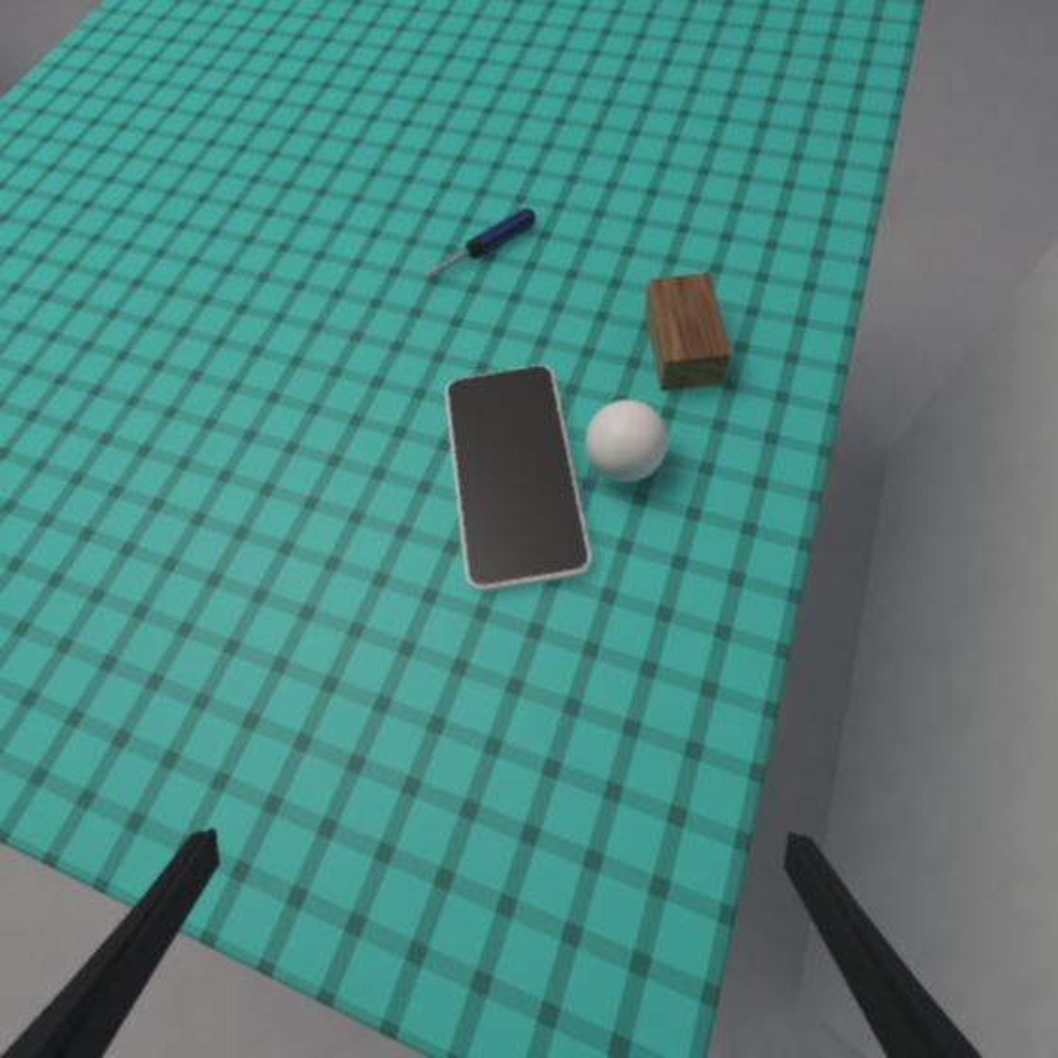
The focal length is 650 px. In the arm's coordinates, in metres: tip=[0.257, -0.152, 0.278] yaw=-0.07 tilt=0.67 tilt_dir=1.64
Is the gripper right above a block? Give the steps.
Block: at (686, 331)
Spot straight below the gripper: (558, 835)
Offset right in the picture ~ 0.087 m
Offset up in the picture ~ 0.295 m
Picture right, in the arm's axes = (cos(yaw), sin(yaw)) = (cos(-0.07), sin(-0.07)) = (0.998, -0.070)
Picture up, in the arm's axes = (-sin(yaw), cos(yaw)) = (0.070, 0.998)
Move = offset right * picture right + offset up * picture up = 0.087 * (0.998, -0.070) + 0.295 * (0.070, 0.998) = (0.107, 0.288) m
New position = tip + move = (0.257, -0.152) + (0.107, 0.288) = (0.364, 0.136) m
Length of the move = sqrt(0.107**2 + 0.288**2) = 0.307 m
Lined up (within 0.02 m)? 0.307 >= 0.02, so no
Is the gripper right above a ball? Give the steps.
Ball: at (626, 441)
Spot straight below the gripper: (558, 835)
Offset right in the picture ~ 0.043 m
Offset up in the picture ~ 0.204 m
Picture right, in the arm's axes = (cos(yaw), sin(yaw)) = (cos(-0.07), sin(-0.07)) = (0.998, -0.070)
Picture up, in the arm's axes = (-sin(yaw), cos(yaw)) = (0.070, 0.998)
Move = offset right * picture right + offset up * picture up = 0.043 * (0.998, -0.070) + 0.204 * (0.070, 0.998) = (0.057, 0.201) m
New position = tip + move = (0.257, -0.152) + (0.057, 0.201) = (0.314, 0.049) m
Length of the move = sqrt(0.057**2 + 0.201**2) = 0.209 m
Lined up (within 0.02 m)? 0.209 >= 0.02, so no
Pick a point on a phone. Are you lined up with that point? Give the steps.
Phone: at (514, 480)
Spot straight below the gripper: (558, 835)
Offset right in the picture ~ -0.025 m
Offset up in the picture ~ 0.202 m
Picture right, in the arm's axes = (cos(yaw), sin(yaw)) = (cos(-0.07), sin(-0.07)) = (0.998, -0.070)
Picture up, in the arm's axes = (-sin(yaw), cos(yaw)) = (0.070, 0.998)
Move = offset right * picture right + offset up * picture up = -0.025 * (0.998, -0.070) + 0.202 * (0.070, 0.998) = (-0.011, 0.203) m
New position = tip + move = (0.257, -0.152) + (-0.011, 0.203) = (0.246, 0.051) m
Length of the move = sqrt((-0.011)**2 + 0.203**2) = 0.203 m
Lined up (within 0.02 m)? 0.203 >= 0.02, so no
